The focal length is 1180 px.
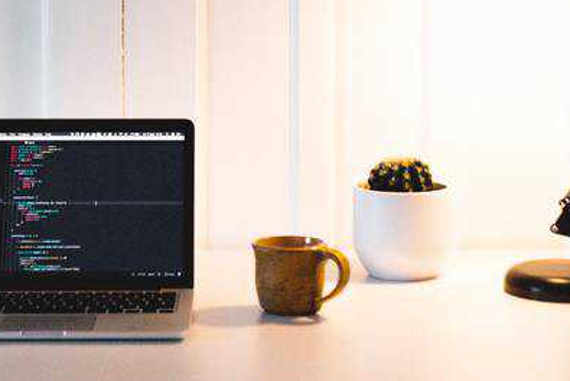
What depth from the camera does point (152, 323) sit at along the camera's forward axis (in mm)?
1269

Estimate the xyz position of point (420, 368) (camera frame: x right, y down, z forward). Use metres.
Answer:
(0.13, 0.17, 1.15)

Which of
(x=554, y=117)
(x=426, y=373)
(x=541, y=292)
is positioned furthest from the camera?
(x=554, y=117)

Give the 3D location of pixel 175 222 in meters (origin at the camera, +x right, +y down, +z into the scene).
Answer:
(-0.13, 0.04, 1.43)

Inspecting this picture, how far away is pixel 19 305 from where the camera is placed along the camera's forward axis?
1.34 meters

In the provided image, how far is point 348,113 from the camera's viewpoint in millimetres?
1674

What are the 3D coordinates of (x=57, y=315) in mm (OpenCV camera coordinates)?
(-251, 137, 1303)

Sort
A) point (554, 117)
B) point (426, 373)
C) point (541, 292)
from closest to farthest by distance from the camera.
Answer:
1. point (426, 373)
2. point (541, 292)
3. point (554, 117)

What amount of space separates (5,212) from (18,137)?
10 cm

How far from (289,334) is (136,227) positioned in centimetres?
27

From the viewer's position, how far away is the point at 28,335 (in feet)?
4.08

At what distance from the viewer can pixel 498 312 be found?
4.47 feet

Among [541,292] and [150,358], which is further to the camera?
[541,292]

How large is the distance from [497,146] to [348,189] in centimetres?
22

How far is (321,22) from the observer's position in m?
1.65

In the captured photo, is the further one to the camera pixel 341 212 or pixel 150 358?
pixel 341 212

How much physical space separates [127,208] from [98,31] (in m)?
0.32

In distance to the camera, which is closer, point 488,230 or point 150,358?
point 150,358

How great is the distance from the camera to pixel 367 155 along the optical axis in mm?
1680

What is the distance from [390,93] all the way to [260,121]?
19 cm

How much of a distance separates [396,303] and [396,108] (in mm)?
374

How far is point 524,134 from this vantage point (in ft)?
5.50

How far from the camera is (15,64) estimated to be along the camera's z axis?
1.65m
